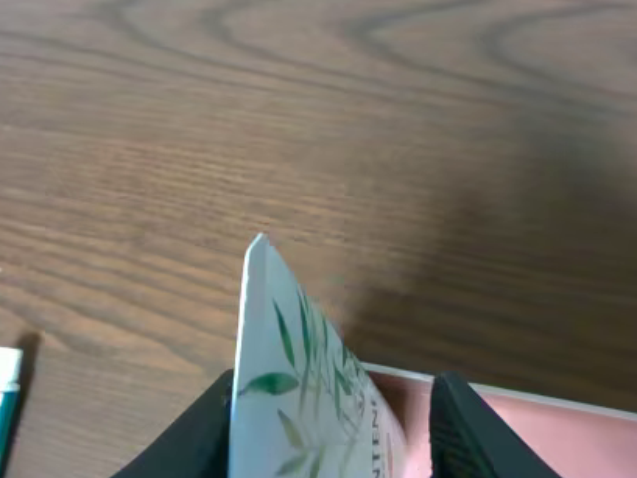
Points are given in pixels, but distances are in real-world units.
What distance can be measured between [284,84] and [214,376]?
19.6 cm

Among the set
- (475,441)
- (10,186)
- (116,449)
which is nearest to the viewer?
(475,441)

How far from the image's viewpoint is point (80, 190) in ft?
1.127

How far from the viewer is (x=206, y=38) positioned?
37.3 cm

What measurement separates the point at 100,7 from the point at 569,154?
0.366 meters

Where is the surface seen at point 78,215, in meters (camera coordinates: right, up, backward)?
(-0.157, 0.016, -0.337)

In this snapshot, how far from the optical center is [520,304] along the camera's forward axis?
0.898 feet

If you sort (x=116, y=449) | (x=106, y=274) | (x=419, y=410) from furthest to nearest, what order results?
(x=106, y=274) → (x=116, y=449) → (x=419, y=410)

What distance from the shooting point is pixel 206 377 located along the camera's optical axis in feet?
0.940

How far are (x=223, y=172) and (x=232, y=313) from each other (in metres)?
0.094

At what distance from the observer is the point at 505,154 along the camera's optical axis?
1.001ft

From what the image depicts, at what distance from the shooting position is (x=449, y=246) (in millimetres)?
291

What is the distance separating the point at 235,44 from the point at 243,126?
72mm

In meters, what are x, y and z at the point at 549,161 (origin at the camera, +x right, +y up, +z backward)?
(0.140, 0.047, -0.299)

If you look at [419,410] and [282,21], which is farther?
[282,21]

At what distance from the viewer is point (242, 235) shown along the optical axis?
31.4cm

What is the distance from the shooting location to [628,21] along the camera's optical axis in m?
0.325

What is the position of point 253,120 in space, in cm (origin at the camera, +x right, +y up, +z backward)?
(-4.4, 8.0, -34.1)

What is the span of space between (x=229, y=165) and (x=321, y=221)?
0.074m

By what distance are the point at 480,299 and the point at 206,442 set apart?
0.752ft

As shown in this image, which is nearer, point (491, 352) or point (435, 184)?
point (491, 352)

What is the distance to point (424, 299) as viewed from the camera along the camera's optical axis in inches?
11.13
